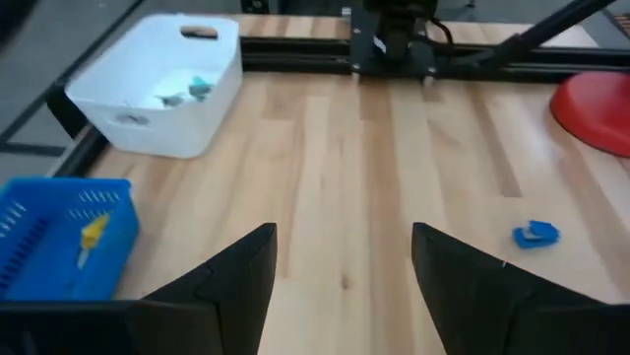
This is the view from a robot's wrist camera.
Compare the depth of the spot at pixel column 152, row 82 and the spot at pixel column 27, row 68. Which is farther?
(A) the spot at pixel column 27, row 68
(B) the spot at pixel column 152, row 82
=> (A) the spot at pixel column 27, row 68
